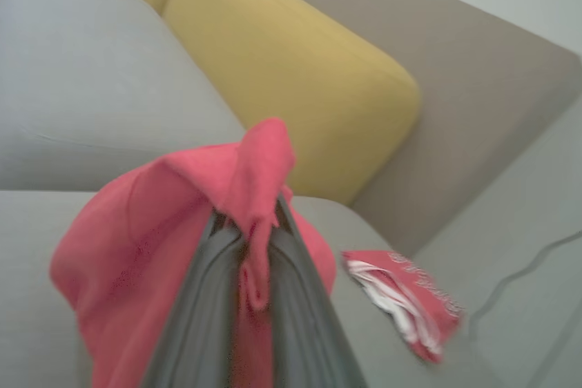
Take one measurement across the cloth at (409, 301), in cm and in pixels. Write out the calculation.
Physical span ≈ 19.7 cm
Edge pixels: (358, 250), (447, 339)
Span in the image = sqrt((447 - 358)^2 + (339 - 250)^2) = 126 px
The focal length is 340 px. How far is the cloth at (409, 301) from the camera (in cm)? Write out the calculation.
Distance = focal length * physical span / span in the image = 340 * 19.7 / 126 = 53.2 cm
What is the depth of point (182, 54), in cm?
108.5
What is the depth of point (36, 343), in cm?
26.0
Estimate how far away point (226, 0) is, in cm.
115.9
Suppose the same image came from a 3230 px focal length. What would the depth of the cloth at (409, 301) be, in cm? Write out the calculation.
Distance = focal length * physical span / span in the image = 3230 * 19.7 / 126 = 505.0 cm
